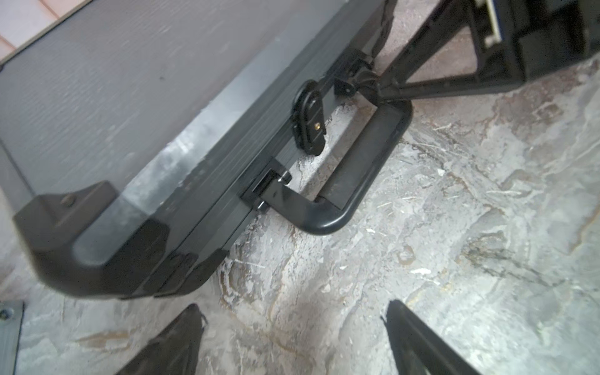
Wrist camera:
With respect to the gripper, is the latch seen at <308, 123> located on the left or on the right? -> That's right.
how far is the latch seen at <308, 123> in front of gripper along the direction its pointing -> Looks like 10 centimeters.
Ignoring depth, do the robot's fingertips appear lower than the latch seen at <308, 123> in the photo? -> Yes.
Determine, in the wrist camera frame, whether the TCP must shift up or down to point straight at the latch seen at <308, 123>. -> That's a move up.
